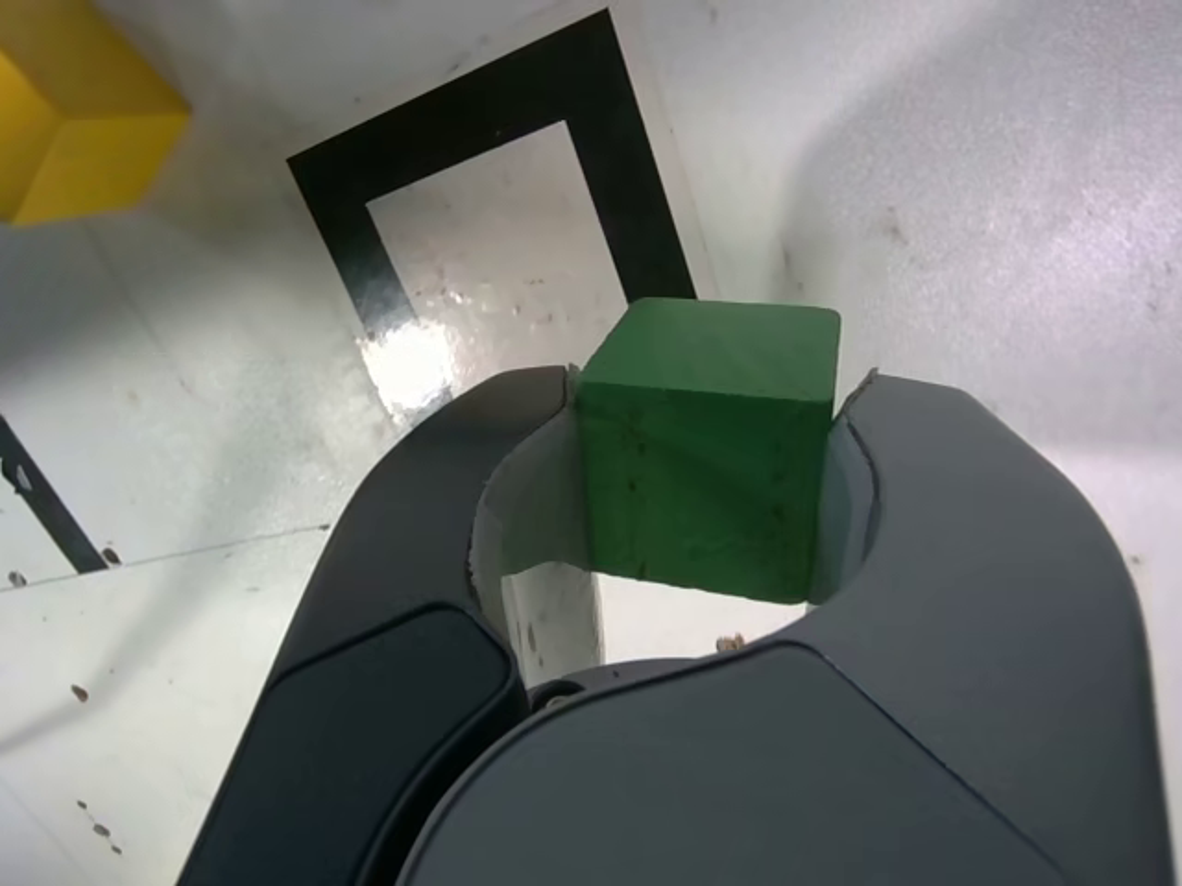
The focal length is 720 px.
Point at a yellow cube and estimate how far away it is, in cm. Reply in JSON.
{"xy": [76, 111], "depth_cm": 16.9}
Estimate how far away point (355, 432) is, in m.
0.233
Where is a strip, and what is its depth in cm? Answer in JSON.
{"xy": [47, 497], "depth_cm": 28.8}
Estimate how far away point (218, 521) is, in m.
0.268
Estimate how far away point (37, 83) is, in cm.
16.4
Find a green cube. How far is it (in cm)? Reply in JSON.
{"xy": [711, 453], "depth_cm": 10.5}
